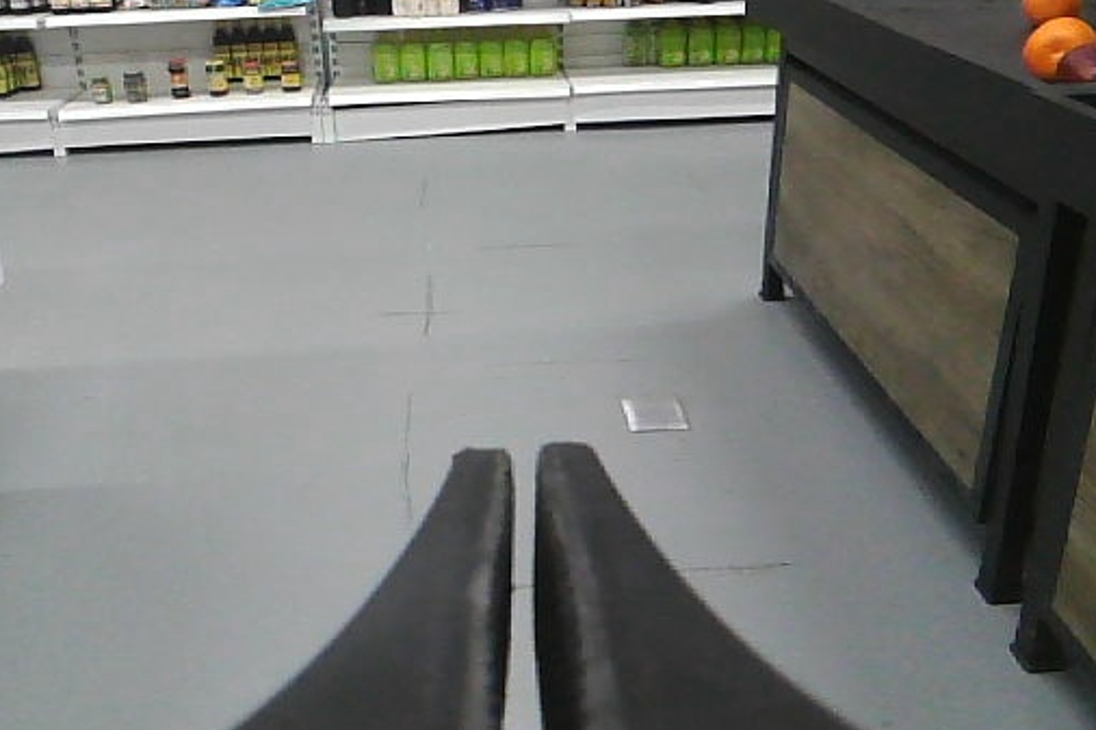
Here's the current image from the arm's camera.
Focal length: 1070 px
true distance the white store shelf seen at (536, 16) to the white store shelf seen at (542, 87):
26.4 cm.
